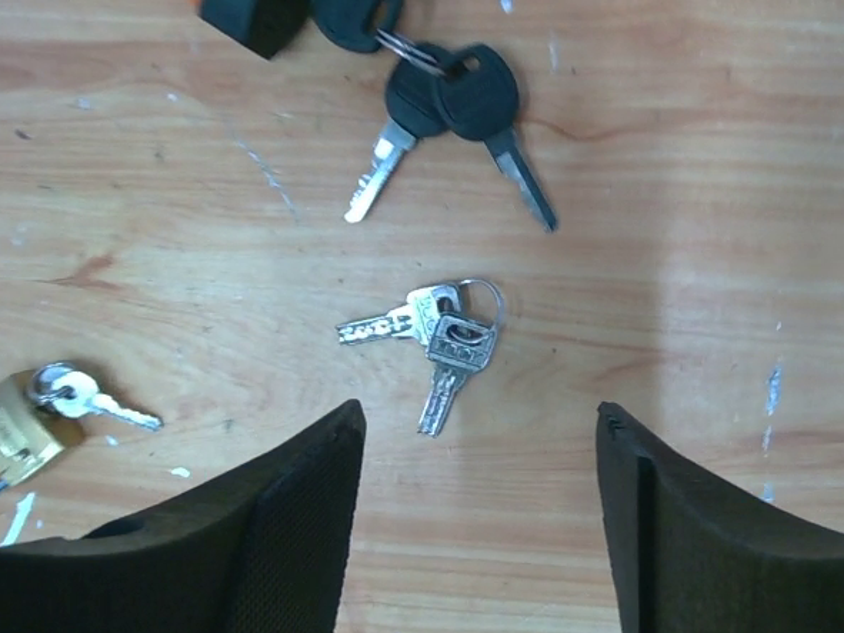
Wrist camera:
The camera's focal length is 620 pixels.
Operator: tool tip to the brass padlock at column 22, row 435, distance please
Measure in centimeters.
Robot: 16
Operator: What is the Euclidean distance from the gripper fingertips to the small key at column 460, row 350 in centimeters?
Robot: 4
